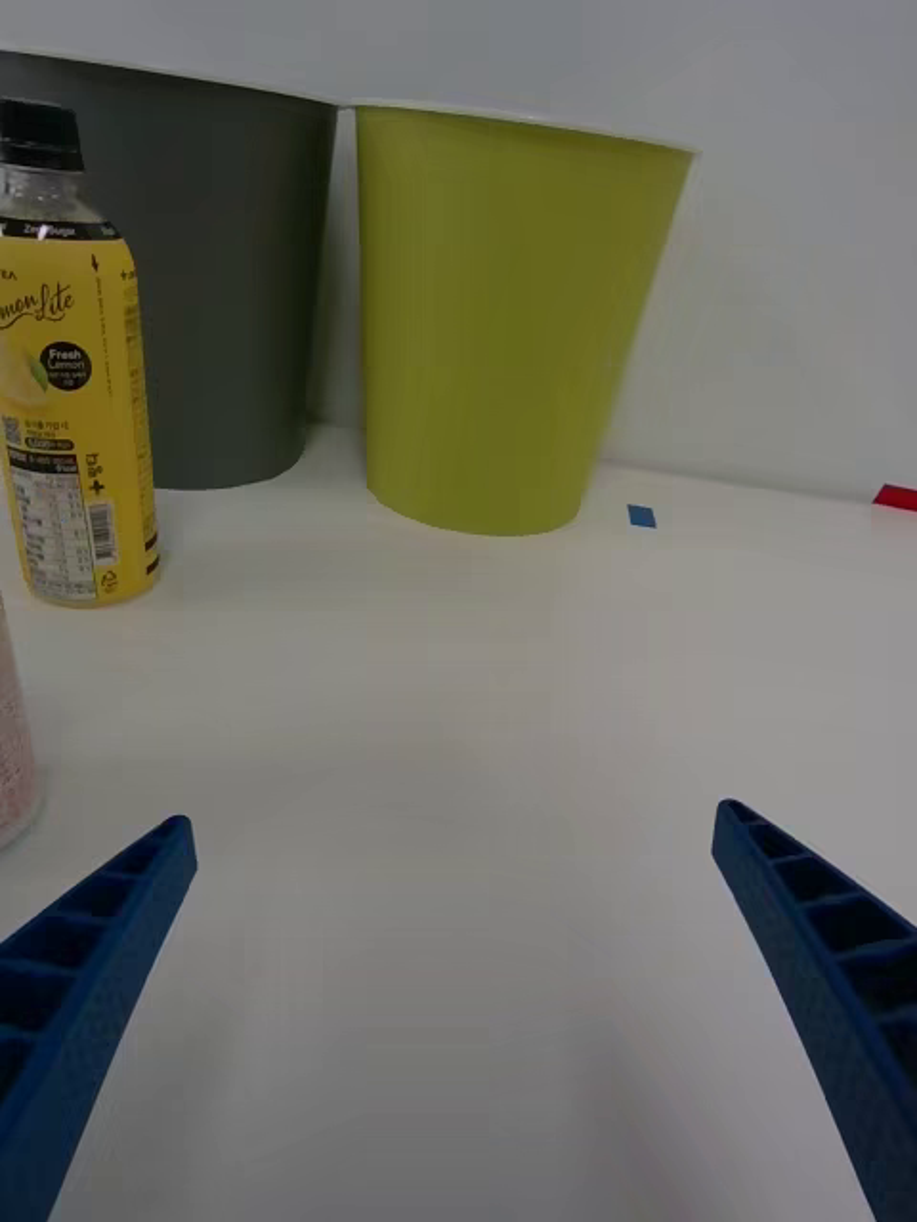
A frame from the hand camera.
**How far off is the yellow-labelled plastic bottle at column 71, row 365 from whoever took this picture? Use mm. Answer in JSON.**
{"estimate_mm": 302}

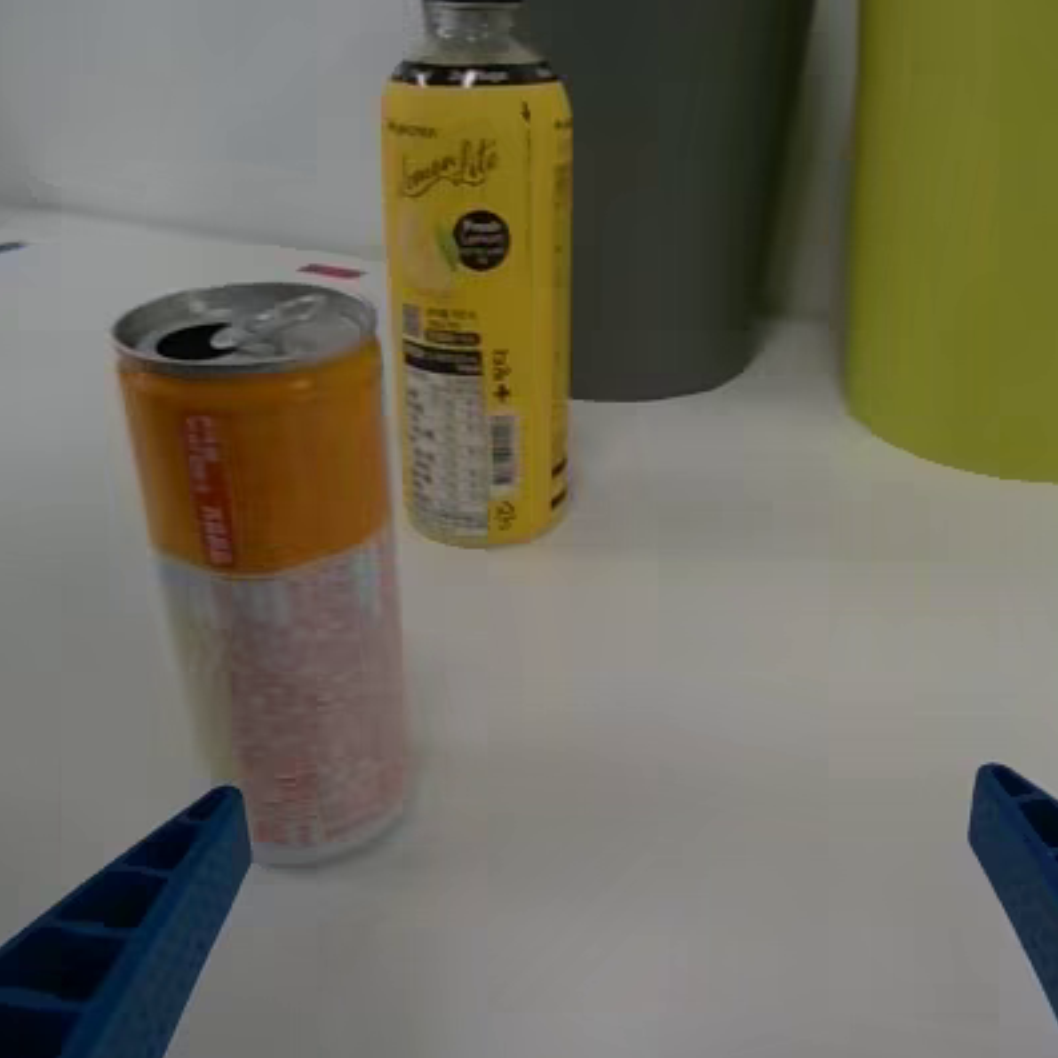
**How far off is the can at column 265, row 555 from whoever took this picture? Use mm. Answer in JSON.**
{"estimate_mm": 211}

